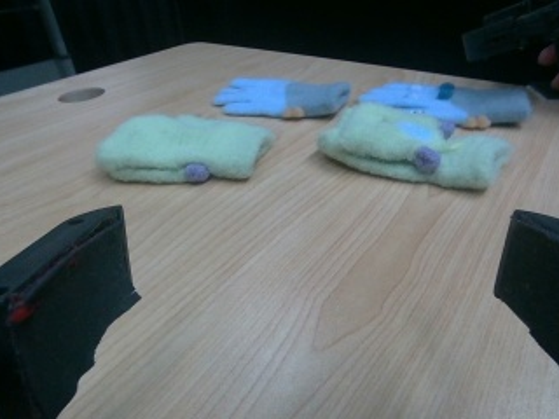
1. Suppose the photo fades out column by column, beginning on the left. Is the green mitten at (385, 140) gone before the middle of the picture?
no
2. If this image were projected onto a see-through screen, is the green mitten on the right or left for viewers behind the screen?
left
